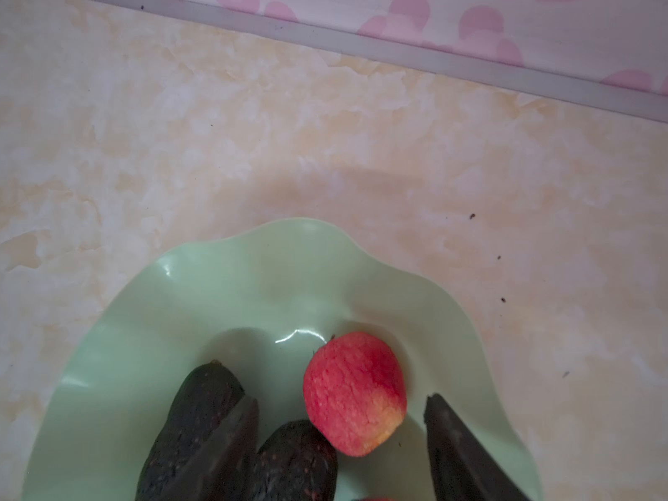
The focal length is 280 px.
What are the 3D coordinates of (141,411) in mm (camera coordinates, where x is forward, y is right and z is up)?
(158, -107, -84)

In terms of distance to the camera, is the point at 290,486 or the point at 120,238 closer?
the point at 290,486

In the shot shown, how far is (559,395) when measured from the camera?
0.539 ft

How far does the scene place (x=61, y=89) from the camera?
253 millimetres

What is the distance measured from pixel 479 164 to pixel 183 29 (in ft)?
0.885

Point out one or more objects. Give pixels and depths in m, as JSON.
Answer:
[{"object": "apple", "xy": [355, 393], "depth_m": 0.131}, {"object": "bowl", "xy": [209, 286], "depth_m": 0.150}]

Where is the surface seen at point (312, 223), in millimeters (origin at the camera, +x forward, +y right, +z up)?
(139, -11, 13)

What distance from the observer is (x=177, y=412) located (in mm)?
150

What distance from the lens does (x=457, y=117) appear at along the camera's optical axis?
0.202 meters

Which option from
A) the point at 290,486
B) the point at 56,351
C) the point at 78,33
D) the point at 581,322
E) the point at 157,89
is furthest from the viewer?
the point at 78,33

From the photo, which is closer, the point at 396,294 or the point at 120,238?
the point at 396,294

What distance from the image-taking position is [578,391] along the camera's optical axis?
0.164m

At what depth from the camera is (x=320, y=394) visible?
13.8 cm

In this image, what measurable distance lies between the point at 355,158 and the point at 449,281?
104 mm

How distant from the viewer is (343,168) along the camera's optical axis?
206 mm

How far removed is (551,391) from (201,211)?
25.9 cm

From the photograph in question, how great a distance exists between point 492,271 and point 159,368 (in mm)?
209

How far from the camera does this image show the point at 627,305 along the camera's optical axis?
0.551ft
